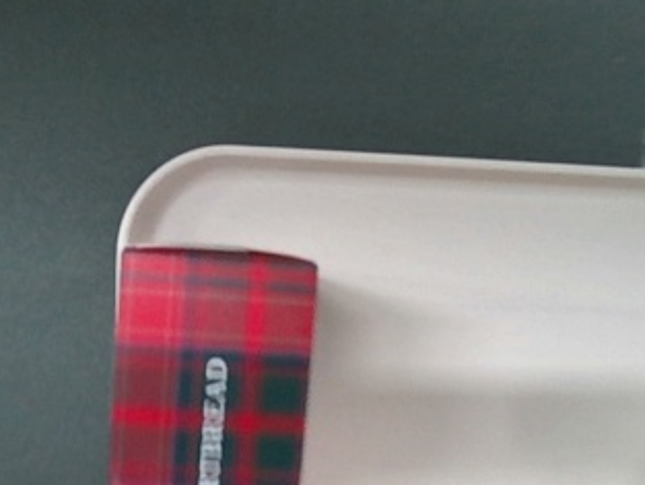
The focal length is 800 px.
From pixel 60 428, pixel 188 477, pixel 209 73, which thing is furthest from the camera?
pixel 209 73

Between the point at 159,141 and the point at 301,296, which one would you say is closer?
the point at 301,296

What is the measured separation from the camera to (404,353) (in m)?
0.27

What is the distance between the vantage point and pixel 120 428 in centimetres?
14.8

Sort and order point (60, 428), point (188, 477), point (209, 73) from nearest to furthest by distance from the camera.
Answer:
point (188, 477) < point (60, 428) < point (209, 73)

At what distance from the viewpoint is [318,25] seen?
27.8 centimetres

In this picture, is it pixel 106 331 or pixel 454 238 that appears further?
pixel 454 238

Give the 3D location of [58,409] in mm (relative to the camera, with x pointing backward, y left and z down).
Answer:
(-250, 85, 53)

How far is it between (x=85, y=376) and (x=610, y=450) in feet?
0.60

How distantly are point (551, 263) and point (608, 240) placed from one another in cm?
2.3

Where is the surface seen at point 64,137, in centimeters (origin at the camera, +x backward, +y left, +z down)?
(-26.1, 8.3, -3.3)

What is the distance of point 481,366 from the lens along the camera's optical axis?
27.4 cm

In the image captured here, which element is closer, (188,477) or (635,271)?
(188,477)

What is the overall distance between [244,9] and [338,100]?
43 mm

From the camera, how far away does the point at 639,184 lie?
0.943ft

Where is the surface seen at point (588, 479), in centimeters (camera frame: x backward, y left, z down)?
(-27.5, -9.4, 8.4)

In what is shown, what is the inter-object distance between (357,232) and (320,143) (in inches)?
1.27

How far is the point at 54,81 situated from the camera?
0.861ft

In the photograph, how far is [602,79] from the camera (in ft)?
0.96

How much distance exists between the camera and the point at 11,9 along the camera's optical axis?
0.862 ft

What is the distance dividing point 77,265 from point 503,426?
0.15 metres

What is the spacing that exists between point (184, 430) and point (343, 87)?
0.16 meters

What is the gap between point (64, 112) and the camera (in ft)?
0.86
